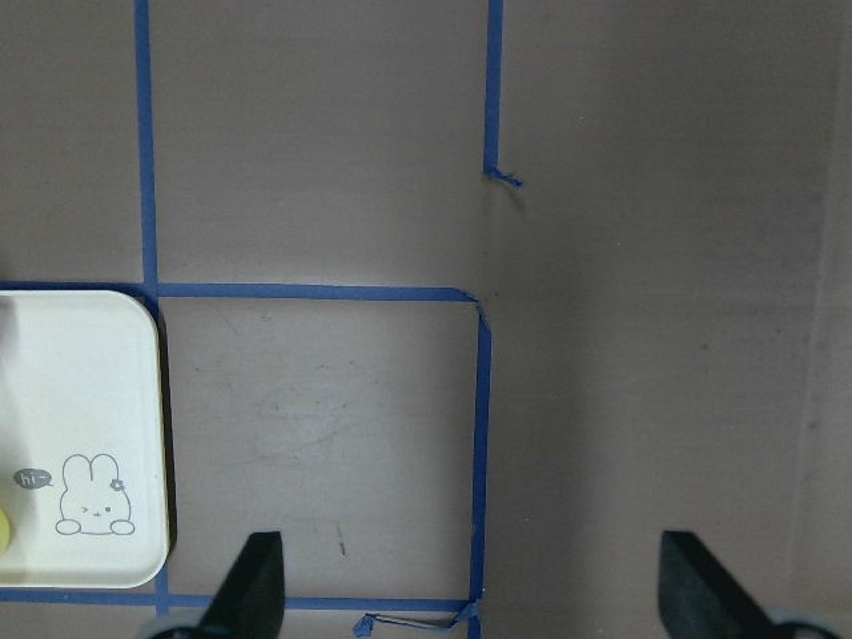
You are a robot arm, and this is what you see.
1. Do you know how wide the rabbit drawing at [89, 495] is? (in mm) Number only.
47
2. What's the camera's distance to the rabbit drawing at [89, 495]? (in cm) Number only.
46.1
